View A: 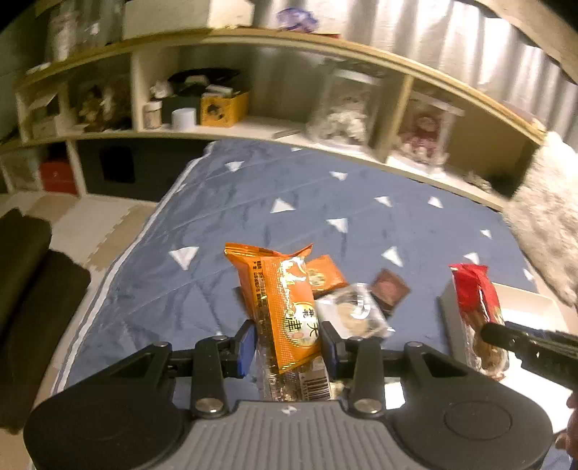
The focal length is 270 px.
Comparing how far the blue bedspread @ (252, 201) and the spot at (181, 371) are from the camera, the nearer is the spot at (181, 371).
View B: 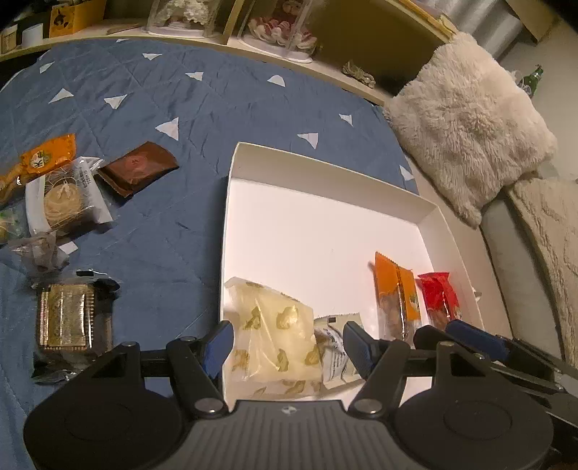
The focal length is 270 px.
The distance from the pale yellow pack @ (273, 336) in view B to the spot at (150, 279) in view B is 0.117 meters.
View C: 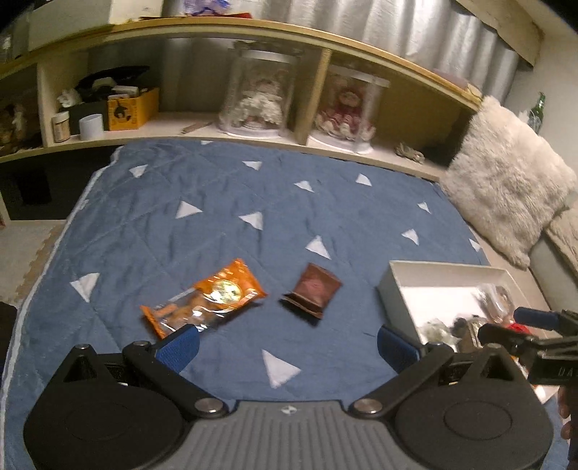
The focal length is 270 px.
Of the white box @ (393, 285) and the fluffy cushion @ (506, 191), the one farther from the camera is the fluffy cushion.
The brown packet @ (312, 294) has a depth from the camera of 0.325 meters.
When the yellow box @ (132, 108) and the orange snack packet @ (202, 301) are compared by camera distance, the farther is the yellow box.
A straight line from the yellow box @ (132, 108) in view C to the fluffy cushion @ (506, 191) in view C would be 0.963 meters long.
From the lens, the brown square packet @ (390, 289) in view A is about 0.365 meters away.
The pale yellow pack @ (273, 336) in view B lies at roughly 0.191 meters from the camera.
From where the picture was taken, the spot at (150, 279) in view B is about 0.211 meters away.
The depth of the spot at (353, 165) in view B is 0.396 meters.
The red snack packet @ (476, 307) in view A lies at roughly 0.208 meters from the camera.
